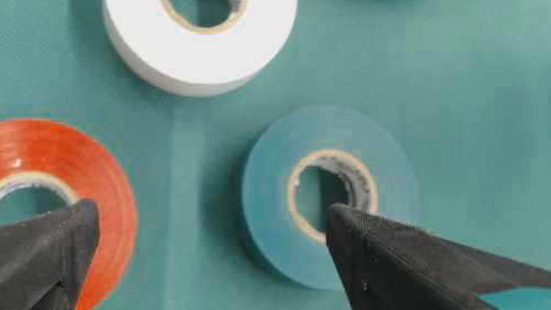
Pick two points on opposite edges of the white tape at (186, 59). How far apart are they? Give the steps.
True size: about 7.6 cm
Edge pixels: (103, 11), (296, 11)
Size in the image = 296 - 103 = 193 px
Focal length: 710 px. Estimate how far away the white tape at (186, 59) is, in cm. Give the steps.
Distance = focal length * true size / size in the image = 710 * 7.6 / 193 = 28.0 cm
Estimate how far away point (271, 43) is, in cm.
27.8
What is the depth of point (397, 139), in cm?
30.5
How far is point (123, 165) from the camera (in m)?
0.277
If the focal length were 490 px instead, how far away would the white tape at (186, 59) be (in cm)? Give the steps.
Distance = focal length * true size / size in the image = 490 * 7.6 / 193 = 19.3 cm
